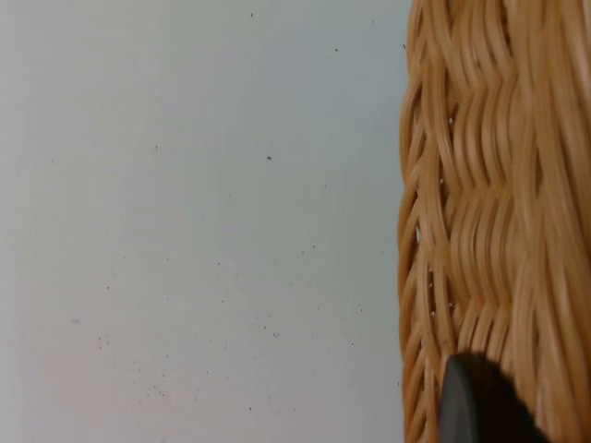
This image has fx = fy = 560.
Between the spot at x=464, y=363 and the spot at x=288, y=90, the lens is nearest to the spot at x=464, y=363.
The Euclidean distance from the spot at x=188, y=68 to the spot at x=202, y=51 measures 0.011 m.
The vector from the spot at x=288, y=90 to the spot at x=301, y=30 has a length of 0.031 m.
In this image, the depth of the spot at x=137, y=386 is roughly 0.238 m.
